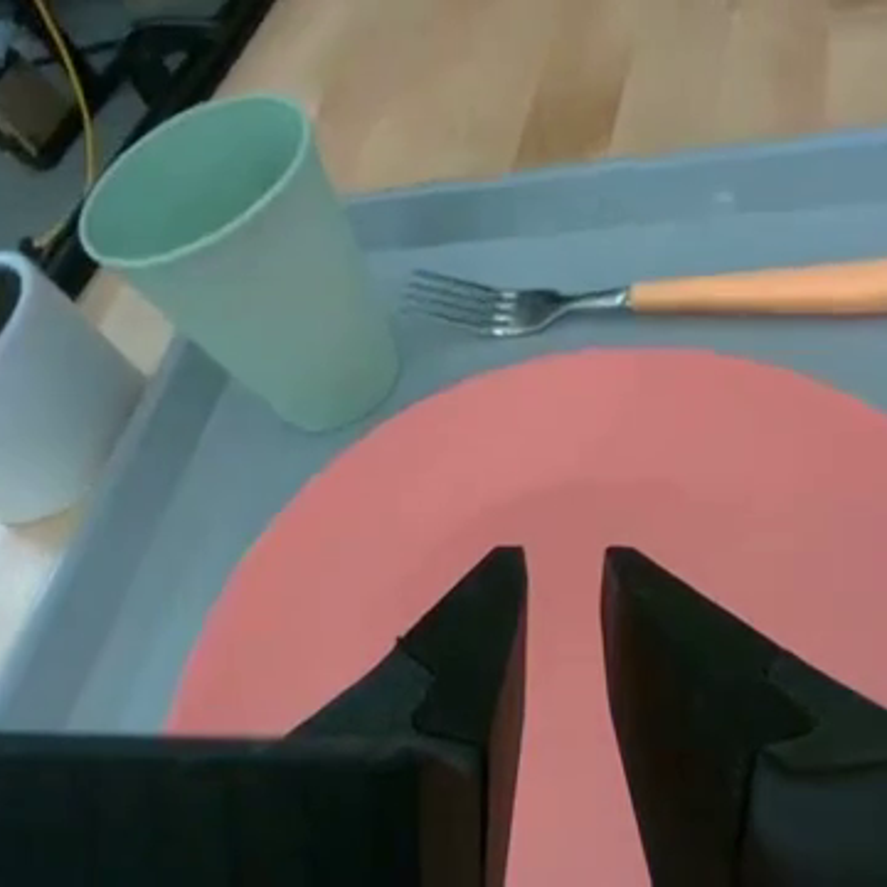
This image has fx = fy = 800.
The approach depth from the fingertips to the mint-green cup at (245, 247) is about 0.151 meters.
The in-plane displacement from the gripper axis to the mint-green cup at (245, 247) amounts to 0.083 meters left and 0.031 meters up.
